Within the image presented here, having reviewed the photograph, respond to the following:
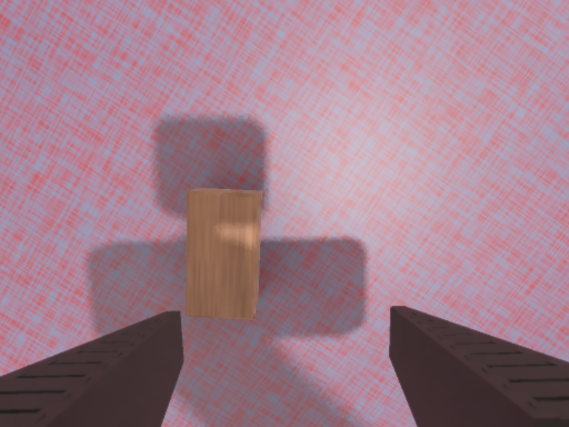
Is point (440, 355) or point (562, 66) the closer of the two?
point (440, 355)

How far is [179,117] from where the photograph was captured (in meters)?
0.16

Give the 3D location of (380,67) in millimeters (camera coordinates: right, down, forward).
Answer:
(44, -67, 160)

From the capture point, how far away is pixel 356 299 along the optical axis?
0.17 m

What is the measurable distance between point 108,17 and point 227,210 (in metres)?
0.11

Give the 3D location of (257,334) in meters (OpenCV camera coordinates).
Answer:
(-0.014, 0.061, 0.176)

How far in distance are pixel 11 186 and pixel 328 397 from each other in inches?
7.50

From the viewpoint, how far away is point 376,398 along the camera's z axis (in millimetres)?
179

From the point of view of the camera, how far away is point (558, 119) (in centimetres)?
16.1

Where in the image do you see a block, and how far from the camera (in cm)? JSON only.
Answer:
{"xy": [222, 252], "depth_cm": 14.5}

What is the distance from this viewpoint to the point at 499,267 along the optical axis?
0.558 feet

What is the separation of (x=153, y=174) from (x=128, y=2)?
0.256ft

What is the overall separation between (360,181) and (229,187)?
63mm

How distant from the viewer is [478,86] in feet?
0.52

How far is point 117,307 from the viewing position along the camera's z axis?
0.577ft

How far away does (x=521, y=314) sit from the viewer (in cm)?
17.3

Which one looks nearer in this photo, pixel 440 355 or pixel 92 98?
pixel 440 355

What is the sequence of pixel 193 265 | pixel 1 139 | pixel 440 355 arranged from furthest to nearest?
1. pixel 1 139
2. pixel 193 265
3. pixel 440 355
